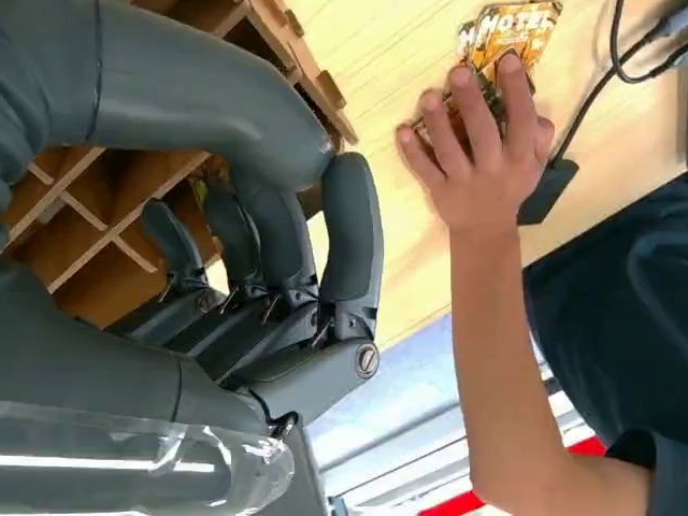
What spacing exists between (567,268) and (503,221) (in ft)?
0.924

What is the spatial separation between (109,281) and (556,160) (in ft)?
1.210

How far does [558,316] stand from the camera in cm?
61.5

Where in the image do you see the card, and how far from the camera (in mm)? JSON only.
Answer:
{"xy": [505, 26], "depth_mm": 306}

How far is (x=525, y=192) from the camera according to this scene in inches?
14.74

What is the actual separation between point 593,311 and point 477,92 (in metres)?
0.368

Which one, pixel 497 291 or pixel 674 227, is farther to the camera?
pixel 674 227

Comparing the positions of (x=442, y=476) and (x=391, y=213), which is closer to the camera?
(x=391, y=213)

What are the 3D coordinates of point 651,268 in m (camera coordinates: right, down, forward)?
(0.359, 0.012, 0.573)

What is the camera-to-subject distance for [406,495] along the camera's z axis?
3159mm

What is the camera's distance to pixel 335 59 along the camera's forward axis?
11.22 inches

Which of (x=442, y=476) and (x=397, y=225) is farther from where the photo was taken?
(x=442, y=476)

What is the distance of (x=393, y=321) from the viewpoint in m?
0.570

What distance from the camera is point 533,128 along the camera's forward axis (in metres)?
0.345

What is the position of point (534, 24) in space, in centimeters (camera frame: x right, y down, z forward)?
(12.3, -15.2, 31.2)

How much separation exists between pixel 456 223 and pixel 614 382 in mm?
293

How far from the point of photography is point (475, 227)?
0.387 metres

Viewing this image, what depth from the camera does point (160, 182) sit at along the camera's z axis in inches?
6.79
